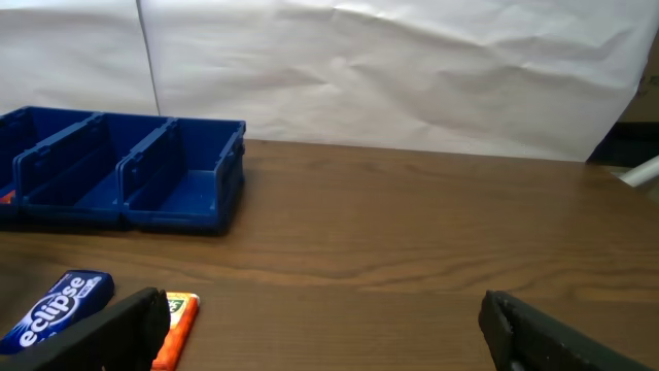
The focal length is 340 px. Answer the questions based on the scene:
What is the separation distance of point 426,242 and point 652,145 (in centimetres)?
74.5

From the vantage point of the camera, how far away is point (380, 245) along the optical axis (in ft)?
1.273

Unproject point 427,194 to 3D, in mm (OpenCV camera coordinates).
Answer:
(148, 8, 498)

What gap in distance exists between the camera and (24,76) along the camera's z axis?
559 millimetres

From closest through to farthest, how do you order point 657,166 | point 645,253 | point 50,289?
point 50,289
point 645,253
point 657,166

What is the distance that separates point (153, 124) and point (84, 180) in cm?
11.0

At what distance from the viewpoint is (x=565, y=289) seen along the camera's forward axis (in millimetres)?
349

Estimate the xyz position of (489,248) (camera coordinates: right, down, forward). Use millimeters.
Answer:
(192, 71, 398)

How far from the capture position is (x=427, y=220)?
43.9 cm

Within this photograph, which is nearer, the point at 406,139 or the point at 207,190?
the point at 207,190

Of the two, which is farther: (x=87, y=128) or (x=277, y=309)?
(x=87, y=128)

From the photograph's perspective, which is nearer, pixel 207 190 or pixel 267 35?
pixel 207 190

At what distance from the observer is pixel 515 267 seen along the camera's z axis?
0.373m

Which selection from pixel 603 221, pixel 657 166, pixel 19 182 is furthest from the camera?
pixel 657 166

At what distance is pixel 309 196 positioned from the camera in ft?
1.530

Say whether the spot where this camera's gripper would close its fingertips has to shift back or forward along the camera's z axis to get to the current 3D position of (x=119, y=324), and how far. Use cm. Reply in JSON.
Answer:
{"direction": "back", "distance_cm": 2.3}

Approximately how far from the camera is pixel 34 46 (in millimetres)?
533

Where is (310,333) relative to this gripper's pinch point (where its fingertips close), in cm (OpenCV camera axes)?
(-1.5, 9.1, 18.3)

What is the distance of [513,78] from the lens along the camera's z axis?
56.2cm

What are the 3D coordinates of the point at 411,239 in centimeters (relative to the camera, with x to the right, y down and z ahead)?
(10.0, 6.1, 40.2)

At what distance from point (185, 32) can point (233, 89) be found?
107 mm

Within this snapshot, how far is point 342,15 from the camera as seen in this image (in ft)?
1.669

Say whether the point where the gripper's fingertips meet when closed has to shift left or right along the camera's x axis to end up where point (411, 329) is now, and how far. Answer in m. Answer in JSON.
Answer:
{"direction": "right", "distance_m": 0.073}

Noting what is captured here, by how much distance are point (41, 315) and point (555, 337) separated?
320 mm

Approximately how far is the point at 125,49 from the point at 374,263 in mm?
506

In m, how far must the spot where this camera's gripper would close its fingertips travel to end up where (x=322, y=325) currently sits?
0.209

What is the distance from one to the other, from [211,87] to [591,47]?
2.040 ft
